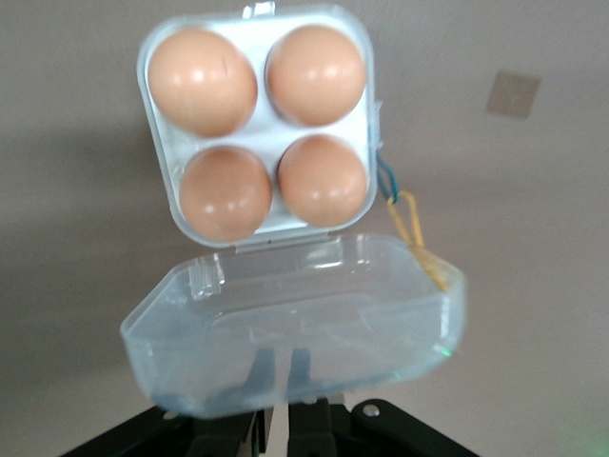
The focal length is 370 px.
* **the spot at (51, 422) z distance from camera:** 10.0 inches
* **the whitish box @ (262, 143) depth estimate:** 6.8 inches
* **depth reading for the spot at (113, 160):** 7.7 inches
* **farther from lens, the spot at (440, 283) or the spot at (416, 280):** the spot at (440, 283)
